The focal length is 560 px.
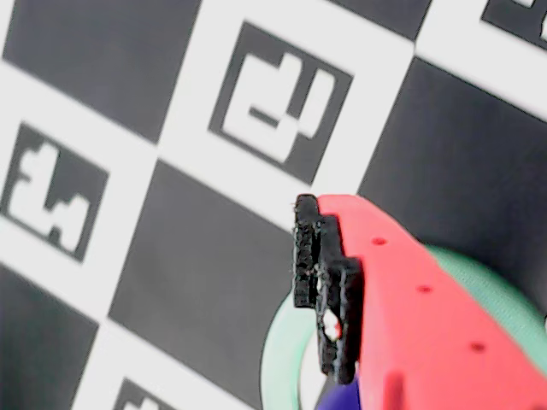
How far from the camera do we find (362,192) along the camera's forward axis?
76 millimetres

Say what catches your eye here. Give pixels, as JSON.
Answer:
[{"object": "green circle", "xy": [278, 367]}]

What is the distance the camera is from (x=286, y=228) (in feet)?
0.245
